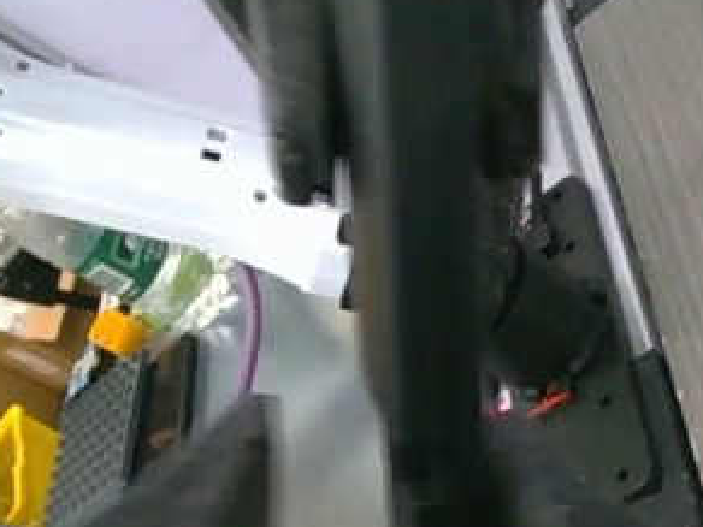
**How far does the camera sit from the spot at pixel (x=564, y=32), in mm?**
around 663 mm

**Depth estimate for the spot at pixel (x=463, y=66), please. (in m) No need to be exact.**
around 0.09 m

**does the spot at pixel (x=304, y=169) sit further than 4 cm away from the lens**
yes

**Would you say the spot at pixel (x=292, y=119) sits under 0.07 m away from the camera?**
no

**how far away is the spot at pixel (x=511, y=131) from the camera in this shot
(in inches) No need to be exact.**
around 4 in

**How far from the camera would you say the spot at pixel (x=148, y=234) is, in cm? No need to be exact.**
around 45 cm

